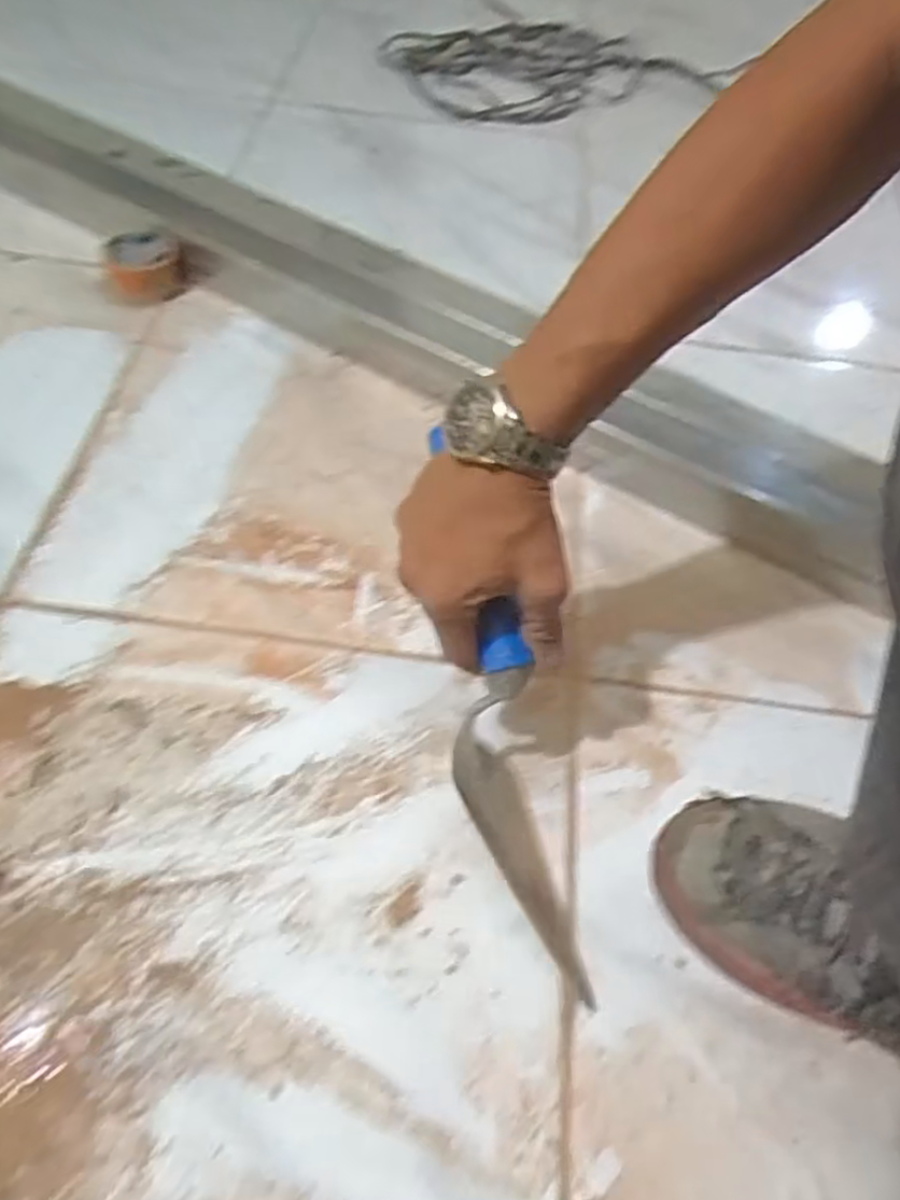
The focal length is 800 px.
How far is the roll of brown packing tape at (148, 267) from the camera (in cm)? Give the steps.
Opposite edges: (102, 267), (185, 267)
Actual size ≈ 8.0 cm
Apparent size = 185 − 102 = 83 px
Distance = focal length × actual size / apparent size = 800 × 8.0 / 83 = 77.1 cm
